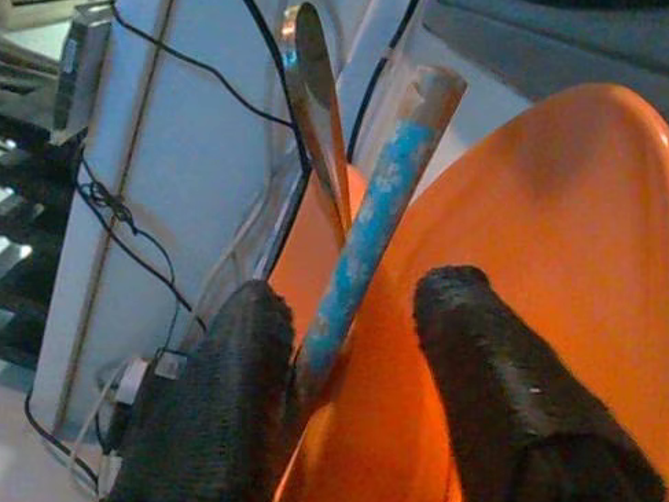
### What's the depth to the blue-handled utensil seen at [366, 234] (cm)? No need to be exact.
The depth is 10cm.

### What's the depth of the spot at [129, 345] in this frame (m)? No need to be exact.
0.64m, roughly.

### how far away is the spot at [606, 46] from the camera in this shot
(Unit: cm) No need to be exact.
Close to 17cm.

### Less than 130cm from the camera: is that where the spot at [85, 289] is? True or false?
True.

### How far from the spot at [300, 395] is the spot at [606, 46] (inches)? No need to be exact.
My estimate is 6in.

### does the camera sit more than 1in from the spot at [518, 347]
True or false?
True.

